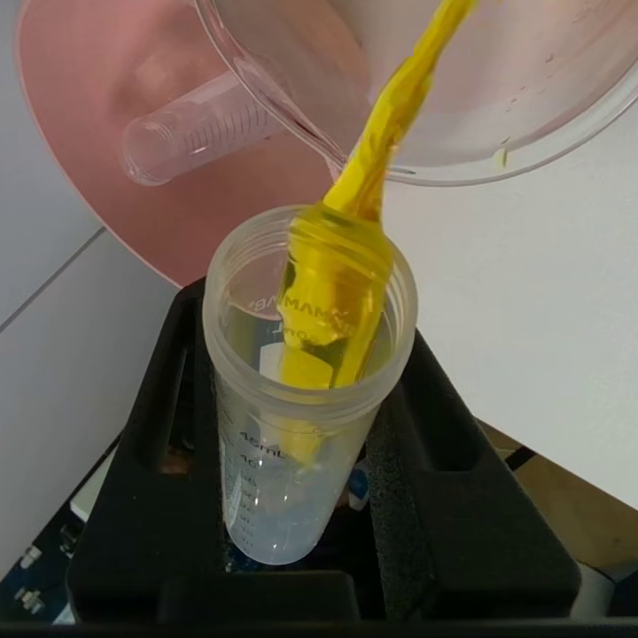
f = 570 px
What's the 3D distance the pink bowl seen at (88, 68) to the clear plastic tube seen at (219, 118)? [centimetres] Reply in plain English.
Just about 6.0 cm.
